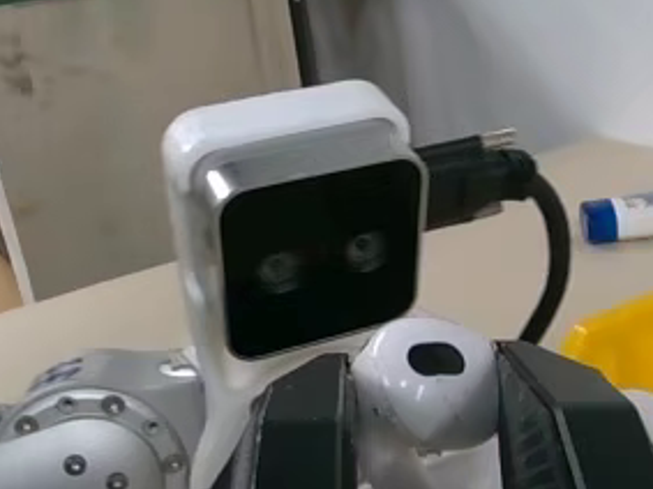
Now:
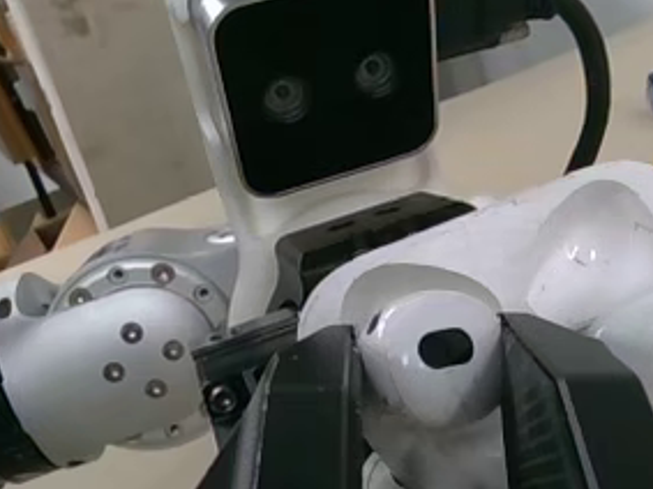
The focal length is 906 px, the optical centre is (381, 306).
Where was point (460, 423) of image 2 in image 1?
moved
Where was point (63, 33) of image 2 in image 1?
[5, 90]
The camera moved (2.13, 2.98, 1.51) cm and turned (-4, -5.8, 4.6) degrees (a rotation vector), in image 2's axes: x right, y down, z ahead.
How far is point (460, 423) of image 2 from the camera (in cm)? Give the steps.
Same point in image 1: it moved, so can't triangulate
Depth by eye ≈ 10.3 cm
